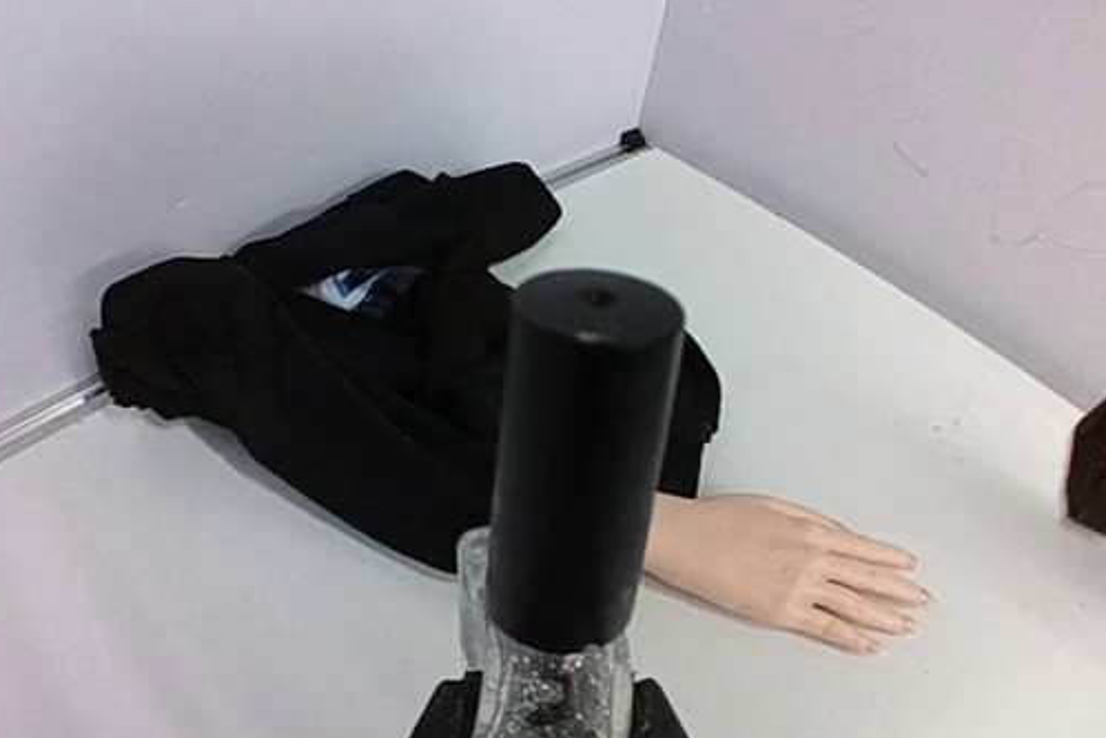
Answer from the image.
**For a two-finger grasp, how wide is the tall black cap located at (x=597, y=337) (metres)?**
Close to 0.014 m.

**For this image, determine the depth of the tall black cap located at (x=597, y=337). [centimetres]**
Its depth is about 5.7 cm.

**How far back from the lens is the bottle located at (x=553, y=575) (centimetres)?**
About 6.5 cm from the camera.

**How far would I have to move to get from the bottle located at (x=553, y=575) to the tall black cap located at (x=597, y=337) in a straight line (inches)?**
Around 0.9 in, point to point.

